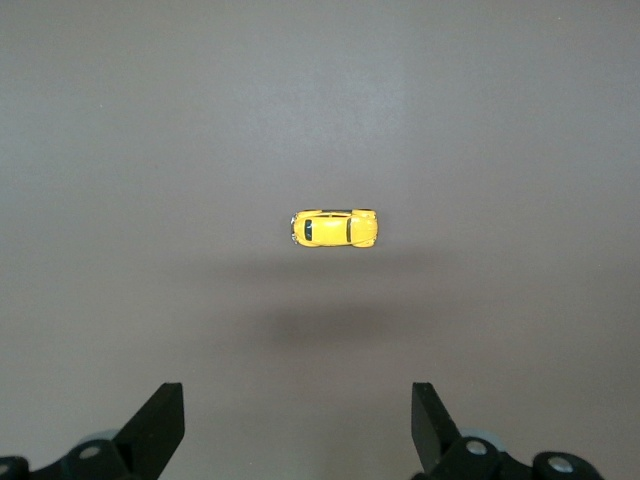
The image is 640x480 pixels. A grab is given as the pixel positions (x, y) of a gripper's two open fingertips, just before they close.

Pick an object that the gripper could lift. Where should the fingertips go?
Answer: [[333, 203], [333, 251]]

